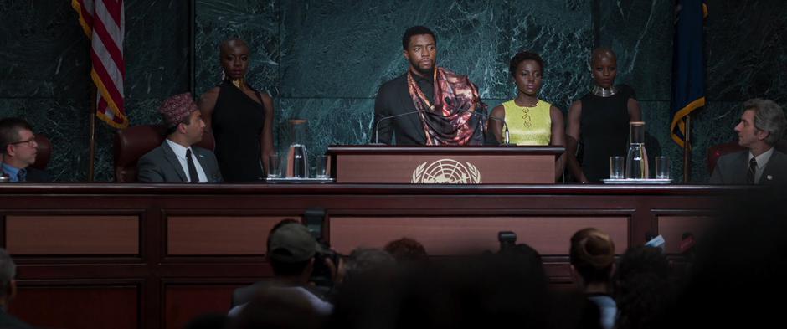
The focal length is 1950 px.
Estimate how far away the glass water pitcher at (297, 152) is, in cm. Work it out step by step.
Edge pixels: (297, 119), (297, 178)
Real size ≈ 34.1 cm
Size in the image = 178 − 119 = 59 px
Distance from the camera = focal length × real size / size in the image = 1950 × 34.1 / 59 = 1127.0 cm
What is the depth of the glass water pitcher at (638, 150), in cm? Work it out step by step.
Edge pixels: (635, 121), (637, 179)
Real size ≈ 32.5 cm
Size in the image = √((637 − 635)² + (179 − 121)²) = 58 px
Distance from the camera = focal length × real size / size in the image = 1950 × 32.5 / 58 = 1092.7 cm
